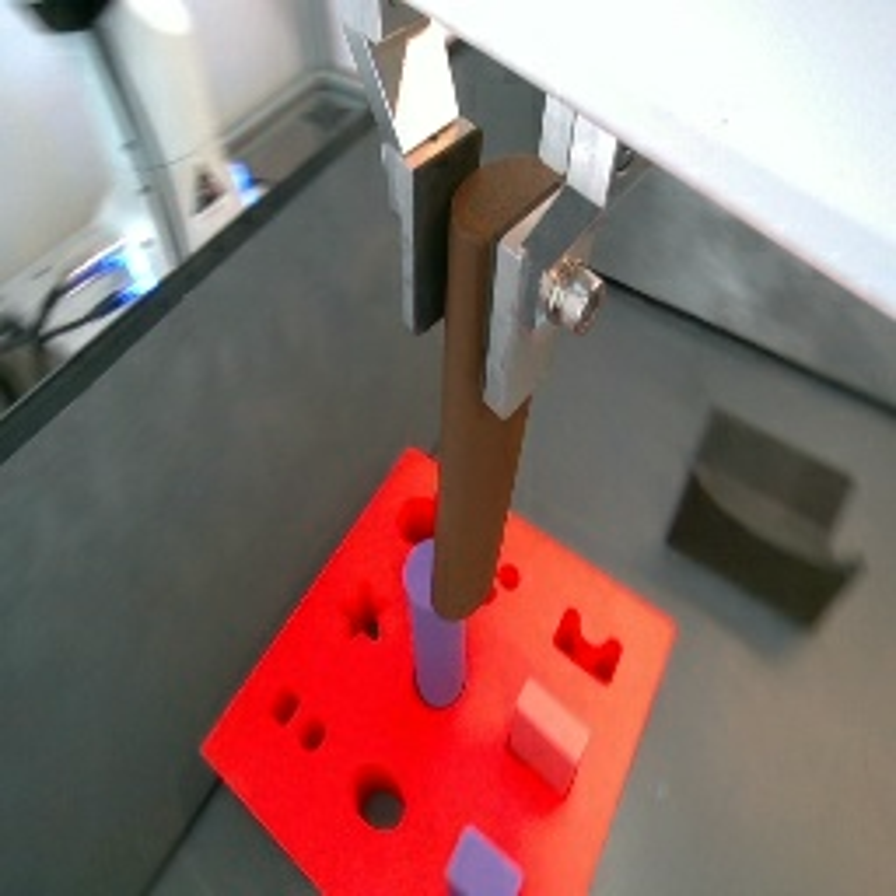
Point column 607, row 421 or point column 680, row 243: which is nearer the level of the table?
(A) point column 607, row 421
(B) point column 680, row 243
(A)
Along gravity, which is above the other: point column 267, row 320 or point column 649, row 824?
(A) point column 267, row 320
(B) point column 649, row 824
(A)
